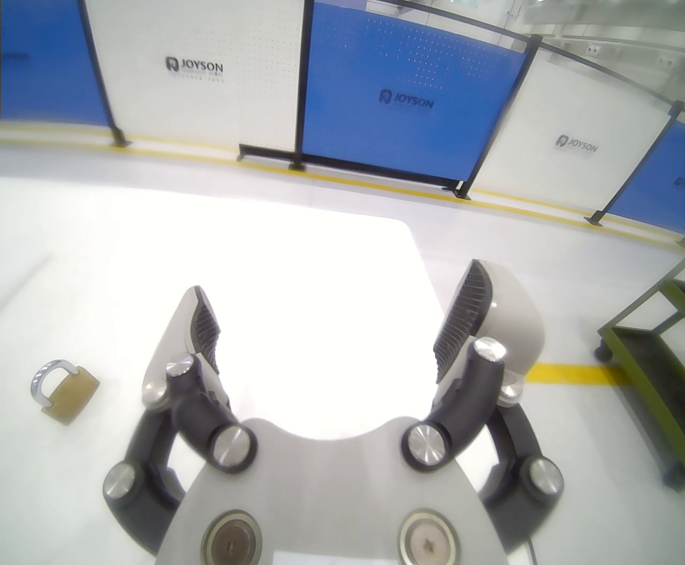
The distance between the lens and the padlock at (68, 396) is 20.8 cm.
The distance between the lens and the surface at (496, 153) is 201.6 cm.
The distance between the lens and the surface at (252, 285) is 36.3 cm.
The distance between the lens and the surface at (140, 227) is 41.2 cm.
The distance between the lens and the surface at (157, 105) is 181.4 cm.
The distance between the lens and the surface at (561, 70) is 161.3 cm.
